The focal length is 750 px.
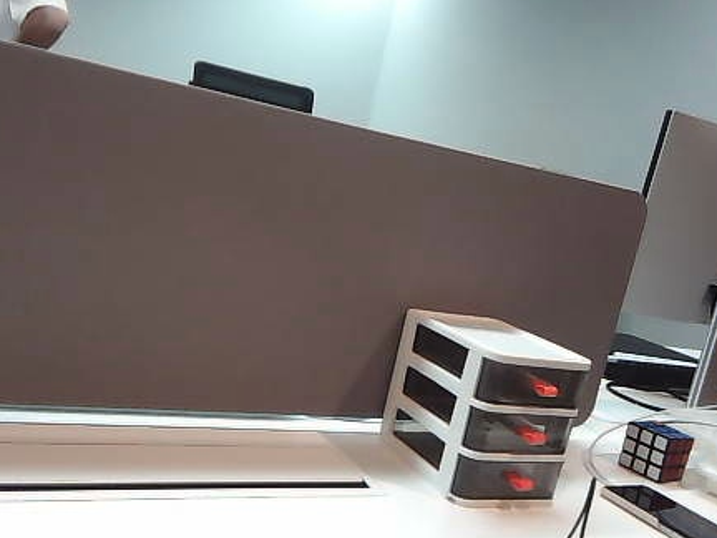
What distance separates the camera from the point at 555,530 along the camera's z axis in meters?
0.74

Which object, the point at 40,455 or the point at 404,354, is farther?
the point at 404,354

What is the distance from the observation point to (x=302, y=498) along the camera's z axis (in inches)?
26.51

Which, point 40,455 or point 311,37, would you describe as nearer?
point 40,455

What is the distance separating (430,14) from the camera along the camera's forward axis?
3.57 metres

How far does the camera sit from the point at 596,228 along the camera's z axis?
950 millimetres

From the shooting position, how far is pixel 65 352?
2.245ft

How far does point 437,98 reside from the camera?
3459 millimetres

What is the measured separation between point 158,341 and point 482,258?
0.38 metres

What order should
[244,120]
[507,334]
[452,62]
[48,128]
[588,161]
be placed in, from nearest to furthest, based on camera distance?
[48,128] < [244,120] < [507,334] < [588,161] < [452,62]

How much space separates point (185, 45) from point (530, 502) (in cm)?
301.0

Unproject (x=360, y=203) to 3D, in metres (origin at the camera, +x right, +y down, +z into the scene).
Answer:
(0.002, -0.068, 0.786)

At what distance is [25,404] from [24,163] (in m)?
0.23

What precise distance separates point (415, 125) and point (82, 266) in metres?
3.03

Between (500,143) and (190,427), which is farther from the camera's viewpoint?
(500,143)

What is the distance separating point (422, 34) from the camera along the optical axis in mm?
3605

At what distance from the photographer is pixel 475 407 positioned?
2.411ft

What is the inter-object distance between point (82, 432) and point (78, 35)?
287.5cm

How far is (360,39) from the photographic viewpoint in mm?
3707

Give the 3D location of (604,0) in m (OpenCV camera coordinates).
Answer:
(0.842, -0.920, 2.679)

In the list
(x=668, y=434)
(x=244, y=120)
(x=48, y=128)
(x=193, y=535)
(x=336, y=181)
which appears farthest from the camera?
(x=668, y=434)

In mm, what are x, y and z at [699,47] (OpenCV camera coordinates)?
(1012, -660, 2346)

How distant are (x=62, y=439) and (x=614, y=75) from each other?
7.799ft
